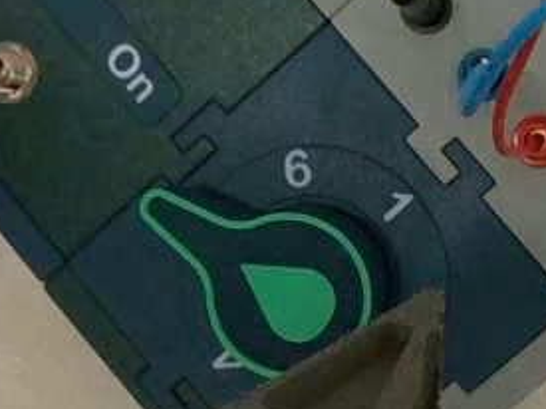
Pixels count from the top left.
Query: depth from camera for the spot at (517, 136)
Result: Roughly 20.9 cm from the viewpoint.
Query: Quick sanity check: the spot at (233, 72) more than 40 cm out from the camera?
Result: no
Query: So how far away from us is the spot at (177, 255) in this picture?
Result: Close to 24.4 cm.
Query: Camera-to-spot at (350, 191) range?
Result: Roughly 22.9 cm.
